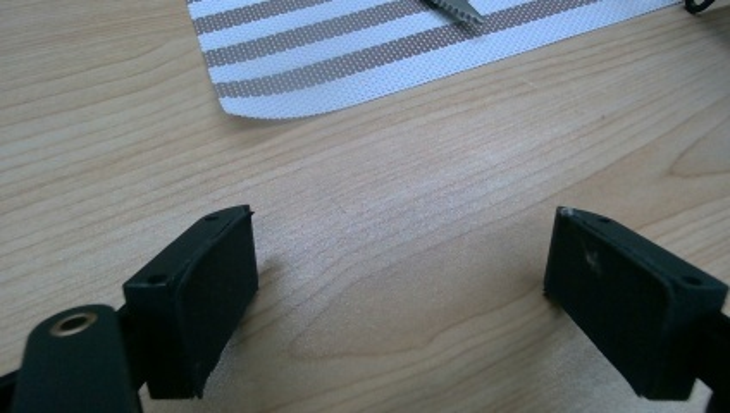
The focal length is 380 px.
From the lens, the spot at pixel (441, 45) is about 14.8 cm away.
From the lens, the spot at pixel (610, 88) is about 13.9 cm away.
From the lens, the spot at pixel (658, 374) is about 6.1 cm away.
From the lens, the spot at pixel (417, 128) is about 12.9 cm away.
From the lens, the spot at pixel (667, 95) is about 13.7 cm away.
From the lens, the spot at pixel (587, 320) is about 7.7 cm away.
